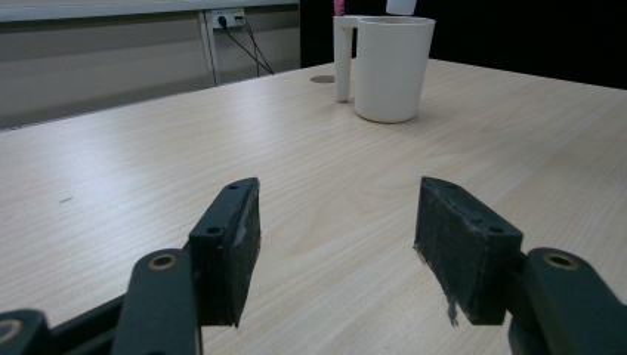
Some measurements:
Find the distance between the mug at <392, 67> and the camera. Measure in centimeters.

30.8 centimeters from the camera.

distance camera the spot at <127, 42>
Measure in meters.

Depth: 1.307 meters.

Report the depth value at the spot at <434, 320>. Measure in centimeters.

Its depth is about 14.4 centimeters.

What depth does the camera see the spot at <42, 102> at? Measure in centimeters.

Close to 120.6 centimeters.

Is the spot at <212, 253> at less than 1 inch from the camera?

no

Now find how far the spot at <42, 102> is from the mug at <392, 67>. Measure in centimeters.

About 143.5 centimeters apart.

